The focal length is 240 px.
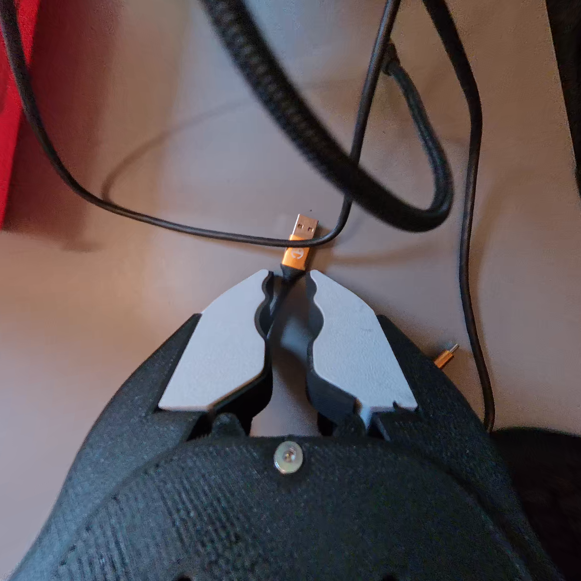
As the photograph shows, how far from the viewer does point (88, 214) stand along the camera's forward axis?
0.471ft

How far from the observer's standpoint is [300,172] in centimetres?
14.4

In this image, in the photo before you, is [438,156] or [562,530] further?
[562,530]

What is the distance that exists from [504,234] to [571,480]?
0.461 ft

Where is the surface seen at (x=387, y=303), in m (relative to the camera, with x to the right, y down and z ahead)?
(0.059, 0.008, 0.149)

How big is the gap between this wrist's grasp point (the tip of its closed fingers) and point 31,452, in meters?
0.193

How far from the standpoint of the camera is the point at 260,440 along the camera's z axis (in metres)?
0.053

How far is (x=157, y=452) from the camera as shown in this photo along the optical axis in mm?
54

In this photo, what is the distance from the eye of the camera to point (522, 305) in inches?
5.88

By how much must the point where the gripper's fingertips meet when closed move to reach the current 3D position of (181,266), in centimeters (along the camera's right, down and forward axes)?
(-6.5, -0.5, 0.2)

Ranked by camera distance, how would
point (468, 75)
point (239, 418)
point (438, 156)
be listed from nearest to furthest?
point (239, 418) → point (438, 156) → point (468, 75)

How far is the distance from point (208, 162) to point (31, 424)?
19.2 cm

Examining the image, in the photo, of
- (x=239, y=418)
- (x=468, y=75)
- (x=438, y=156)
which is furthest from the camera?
(x=468, y=75)

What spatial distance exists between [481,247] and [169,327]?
195 mm

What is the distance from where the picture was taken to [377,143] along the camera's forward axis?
144 mm

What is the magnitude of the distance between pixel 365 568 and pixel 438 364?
13.2 centimetres

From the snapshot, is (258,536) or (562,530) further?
(562,530)

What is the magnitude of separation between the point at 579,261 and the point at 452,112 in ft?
0.391

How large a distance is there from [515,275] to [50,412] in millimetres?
295

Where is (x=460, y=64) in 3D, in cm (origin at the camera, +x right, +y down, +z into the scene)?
(8.8, -11.7, 12.6)

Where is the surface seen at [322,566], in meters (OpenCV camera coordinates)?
(0.005, 0.042, 0.037)

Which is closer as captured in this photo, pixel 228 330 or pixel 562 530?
pixel 228 330

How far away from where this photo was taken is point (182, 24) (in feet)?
0.455

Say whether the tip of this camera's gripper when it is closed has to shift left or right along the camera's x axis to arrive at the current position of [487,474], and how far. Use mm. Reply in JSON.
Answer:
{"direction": "right", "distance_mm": 41}

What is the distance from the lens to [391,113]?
143mm

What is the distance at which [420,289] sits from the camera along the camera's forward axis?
0.488 feet

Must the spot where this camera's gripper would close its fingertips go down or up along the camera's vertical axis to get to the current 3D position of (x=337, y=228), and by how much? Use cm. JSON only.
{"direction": "up", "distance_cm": 2.6}
